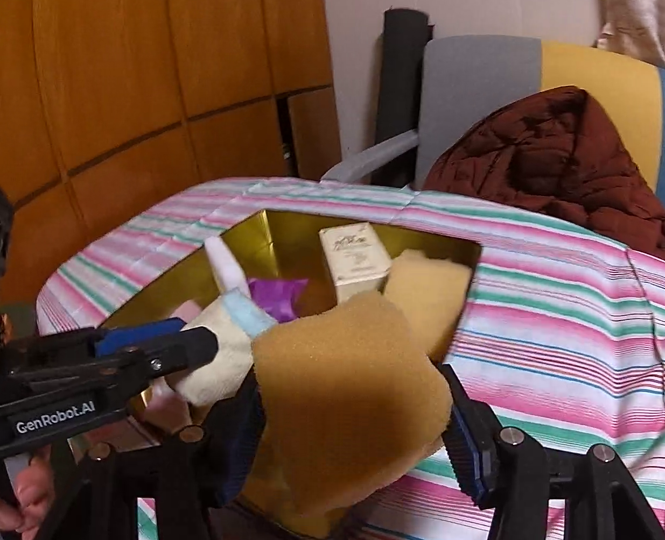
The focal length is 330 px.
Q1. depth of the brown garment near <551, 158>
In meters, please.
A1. 0.652 meters

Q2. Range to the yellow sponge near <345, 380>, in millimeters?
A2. 95 millimeters

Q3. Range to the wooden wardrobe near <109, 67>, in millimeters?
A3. 565 millimeters

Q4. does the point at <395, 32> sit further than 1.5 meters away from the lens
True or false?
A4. false

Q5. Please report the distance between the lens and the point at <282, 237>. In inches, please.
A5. 16.3 inches

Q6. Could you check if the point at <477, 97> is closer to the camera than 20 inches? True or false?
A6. false

